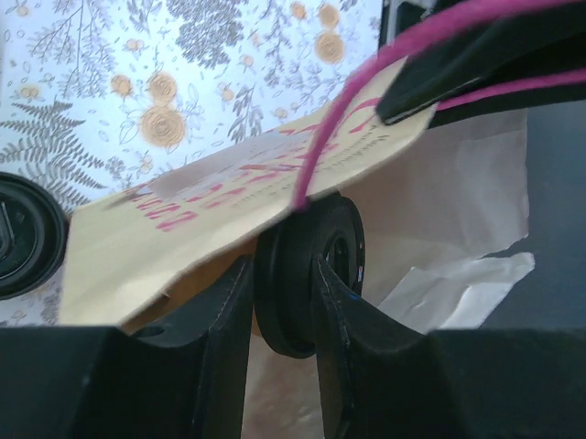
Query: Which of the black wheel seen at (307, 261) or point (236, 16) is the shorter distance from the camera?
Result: The black wheel seen at (307, 261).
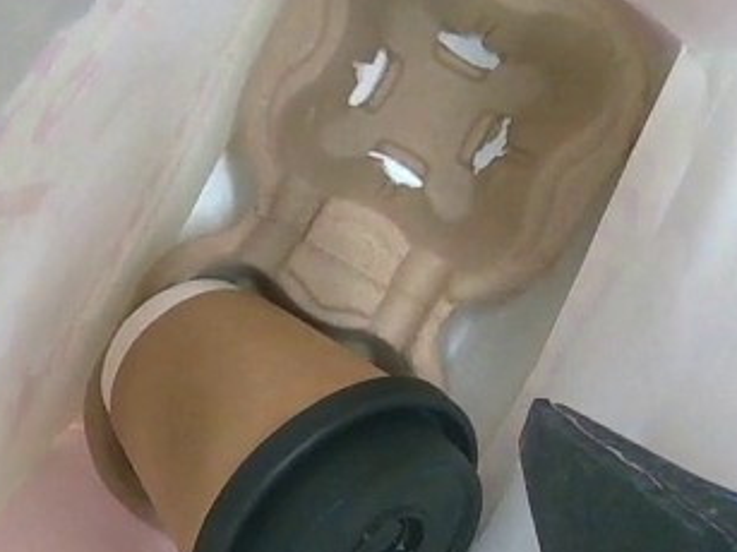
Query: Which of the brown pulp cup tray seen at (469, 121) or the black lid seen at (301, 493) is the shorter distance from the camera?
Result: The black lid.
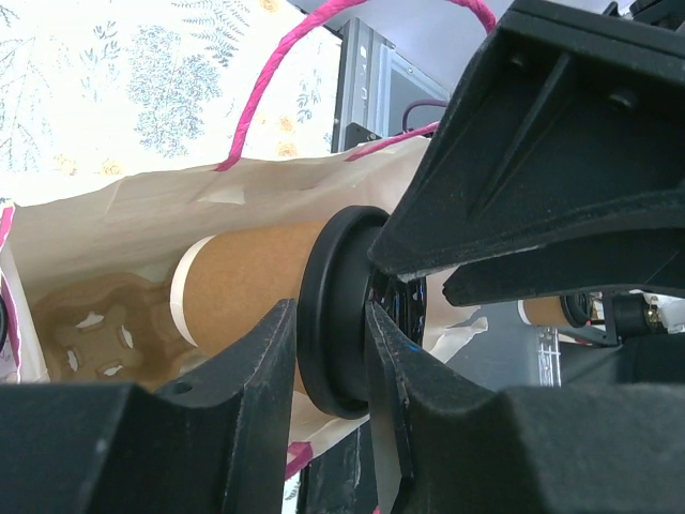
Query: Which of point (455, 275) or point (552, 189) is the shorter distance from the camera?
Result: Point (552, 189).
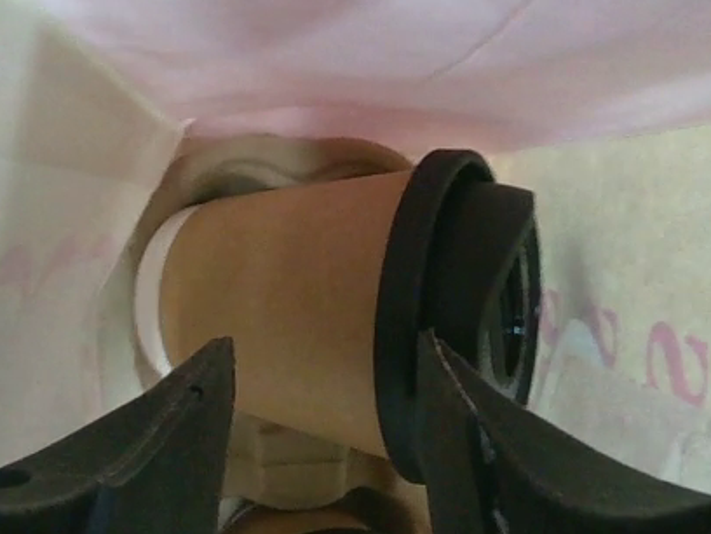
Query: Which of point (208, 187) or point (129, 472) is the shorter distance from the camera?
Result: Point (129, 472).
